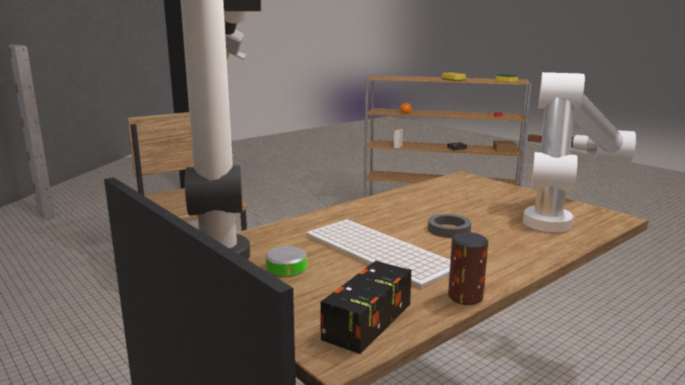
the depth at the spot at (219, 76)? (in centimetres)
It's 108.6 cm away.
Estimate the distance that separates the box located at (365, 306) and the can located at (468, 268). (in centimetres)
About 23.1 cm apart.
Give me the depth of the box located at (365, 306). (in centimetres)
Around 87.6 cm.
Is the gap between the camera and the can located at (468, 268) smaller than 40 cm? Write 1 for yes and 0 for no.
0
